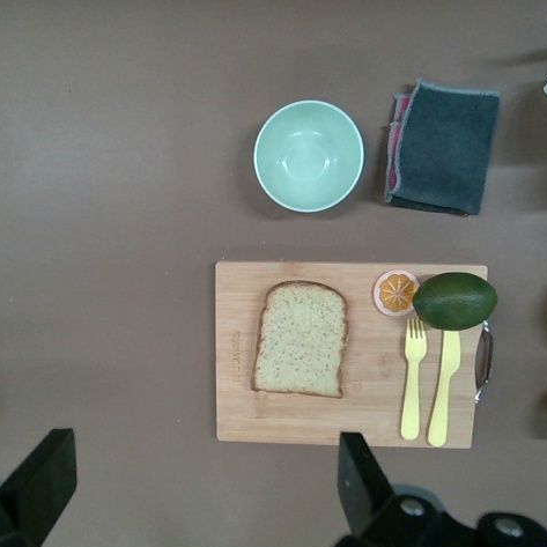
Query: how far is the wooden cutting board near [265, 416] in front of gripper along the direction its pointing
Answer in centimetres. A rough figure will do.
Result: About 41 centimetres.
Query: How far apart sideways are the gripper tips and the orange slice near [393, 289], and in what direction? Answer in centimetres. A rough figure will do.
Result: That's 20 centimetres right.
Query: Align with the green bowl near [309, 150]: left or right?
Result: Right, as far as I can tell.
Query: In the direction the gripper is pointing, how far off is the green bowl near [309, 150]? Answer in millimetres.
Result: About 388 millimetres along the axis.
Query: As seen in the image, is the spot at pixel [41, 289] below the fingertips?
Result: No.
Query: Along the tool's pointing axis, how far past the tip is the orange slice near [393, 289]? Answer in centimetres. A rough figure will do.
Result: Around 38 centimetres forward.
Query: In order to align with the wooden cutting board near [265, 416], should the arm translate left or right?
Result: right
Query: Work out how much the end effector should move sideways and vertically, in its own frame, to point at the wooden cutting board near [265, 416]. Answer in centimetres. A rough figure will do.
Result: Move the gripper 5 centimetres right and 17 centimetres down.
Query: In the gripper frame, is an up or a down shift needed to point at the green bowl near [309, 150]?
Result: For pointing at the green bowl near [309, 150], the required vertical shift in the gripper's own frame is up.
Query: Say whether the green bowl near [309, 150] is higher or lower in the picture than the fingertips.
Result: In the picture, the green bowl near [309, 150] appears higher than the fingertips.
